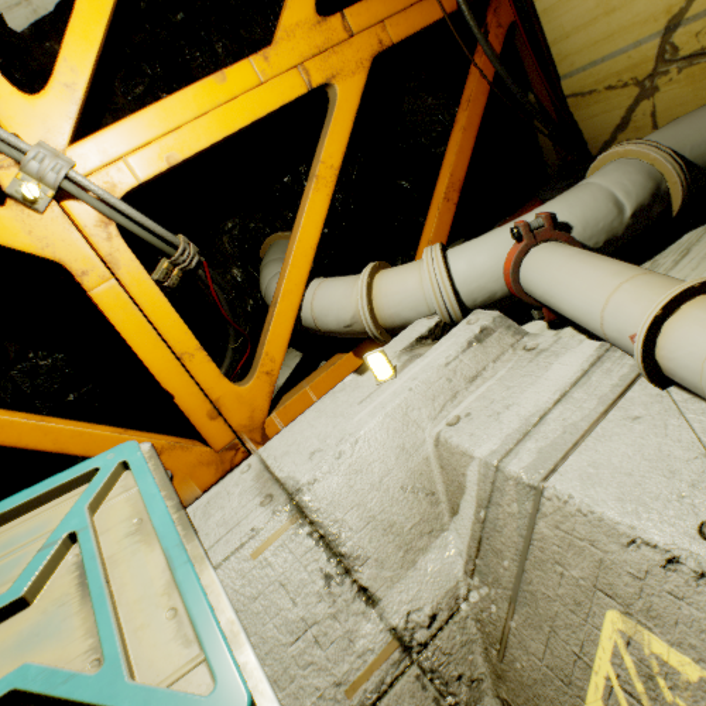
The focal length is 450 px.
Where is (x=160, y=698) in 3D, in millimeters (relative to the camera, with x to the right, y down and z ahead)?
(-603, 1066, 1450)

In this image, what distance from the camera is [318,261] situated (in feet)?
17.9

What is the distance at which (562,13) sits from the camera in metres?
4.23

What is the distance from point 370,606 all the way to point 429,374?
115cm

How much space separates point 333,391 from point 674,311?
1830 millimetres

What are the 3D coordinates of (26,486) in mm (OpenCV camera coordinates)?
(-2656, 1070, 3620)

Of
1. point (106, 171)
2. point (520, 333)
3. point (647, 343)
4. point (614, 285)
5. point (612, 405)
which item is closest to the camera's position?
point (647, 343)

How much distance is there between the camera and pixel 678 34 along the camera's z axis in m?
3.72

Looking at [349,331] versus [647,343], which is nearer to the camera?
[647,343]

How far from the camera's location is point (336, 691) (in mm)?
1835

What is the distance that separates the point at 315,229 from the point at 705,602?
124 inches

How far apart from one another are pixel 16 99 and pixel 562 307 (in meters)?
3.44

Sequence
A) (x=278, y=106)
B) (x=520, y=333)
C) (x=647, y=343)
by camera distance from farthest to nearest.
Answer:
(x=278, y=106) → (x=520, y=333) → (x=647, y=343)

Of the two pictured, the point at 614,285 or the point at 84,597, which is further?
the point at 614,285

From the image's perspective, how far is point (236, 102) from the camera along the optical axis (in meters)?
3.21

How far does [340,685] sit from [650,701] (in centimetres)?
105

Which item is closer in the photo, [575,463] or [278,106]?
[575,463]

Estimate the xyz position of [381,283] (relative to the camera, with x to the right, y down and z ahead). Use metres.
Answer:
(0.20, -0.51, 3.23)

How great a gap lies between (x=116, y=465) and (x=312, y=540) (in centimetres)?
106

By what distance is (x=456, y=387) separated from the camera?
2477 millimetres

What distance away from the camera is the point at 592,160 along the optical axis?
476 centimetres

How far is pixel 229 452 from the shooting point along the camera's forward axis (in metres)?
3.60

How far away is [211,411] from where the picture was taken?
348 cm
